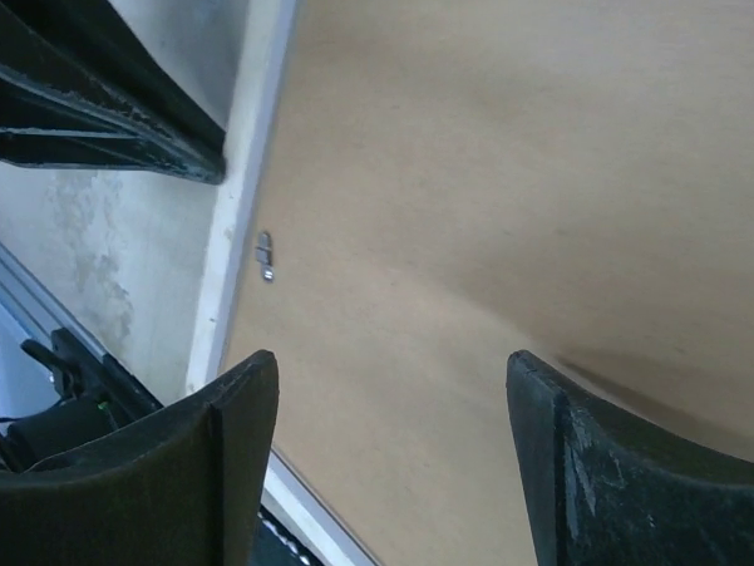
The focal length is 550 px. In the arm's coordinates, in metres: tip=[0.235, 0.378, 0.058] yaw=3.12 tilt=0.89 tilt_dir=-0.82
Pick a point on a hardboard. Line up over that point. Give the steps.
Hardboard: pixel (592, 181)
Going straight down, the gripper lands at: (472, 325)
Gap right in the image: about 0.036 m
Gap up in the image: about 0.048 m
Image right, in the arm's axes = (cos(yaw), sin(yaw)) = (cos(3.12), sin(3.12)) = (-1.000, 0.022)
Image up, in the arm's axes = (-sin(yaw), cos(yaw)) = (-0.022, -1.000)
Move = gap right * image right + gap up * image up = 0.036 * (-1.000, 0.022) + 0.048 * (-0.022, -1.000) = (-0.037, -0.047) m
Goal = tip + move = (0.235, 0.378) + (-0.037, -0.047) = (0.198, 0.331) m
Distance to move = sqrt((-0.037)^2 + (-0.047)^2) = 0.060 m
Lined up before moving (within 0.02 m)? 0.060 >= 0.02, so no
